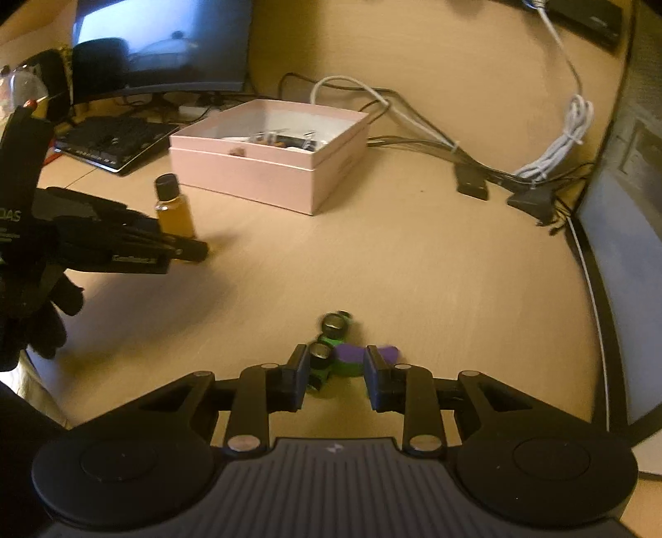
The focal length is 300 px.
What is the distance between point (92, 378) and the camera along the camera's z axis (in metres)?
0.166

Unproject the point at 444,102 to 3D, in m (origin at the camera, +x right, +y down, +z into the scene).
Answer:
(0.179, -0.283, 0.418)

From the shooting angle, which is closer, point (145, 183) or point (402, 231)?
point (402, 231)

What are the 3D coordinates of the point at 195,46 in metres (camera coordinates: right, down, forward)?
(-0.240, -0.402, 0.383)

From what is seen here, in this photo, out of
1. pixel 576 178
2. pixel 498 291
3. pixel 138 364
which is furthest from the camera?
pixel 576 178

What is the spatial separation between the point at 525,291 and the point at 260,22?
638 mm

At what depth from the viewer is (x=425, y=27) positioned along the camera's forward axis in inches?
13.74

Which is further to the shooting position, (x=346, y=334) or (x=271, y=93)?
(x=271, y=93)

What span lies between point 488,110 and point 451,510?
51.6 cm

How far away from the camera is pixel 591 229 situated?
28.3 centimetres

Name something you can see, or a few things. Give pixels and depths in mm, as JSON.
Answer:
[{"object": "bottle", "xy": [173, 210], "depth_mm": 221}, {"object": "pink box", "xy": [248, 166], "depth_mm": 303}]

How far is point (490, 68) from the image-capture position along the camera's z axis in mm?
345

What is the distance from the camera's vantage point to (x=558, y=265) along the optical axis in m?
0.306

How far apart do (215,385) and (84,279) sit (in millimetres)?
258

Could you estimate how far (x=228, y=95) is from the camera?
55.6 centimetres

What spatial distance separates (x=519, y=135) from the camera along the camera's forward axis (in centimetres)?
38.8

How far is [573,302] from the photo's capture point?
0.262 meters

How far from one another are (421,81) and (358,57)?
0.385 feet
